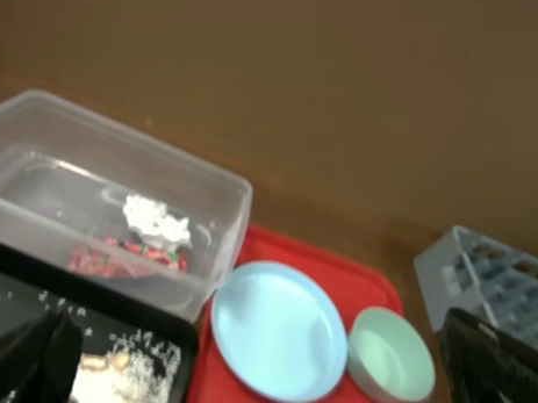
> Is the pale blue plate @ (x=277, y=323) beyond where the jaws end up after a 0.7 m advance along their pointing direction? Answer yes or no.
no
> Estimate the left/right move needed to align the gripper with the pale blue plate @ (x=277, y=323). Report lengths in m. Leave out the unit. Positive means left.
-0.022
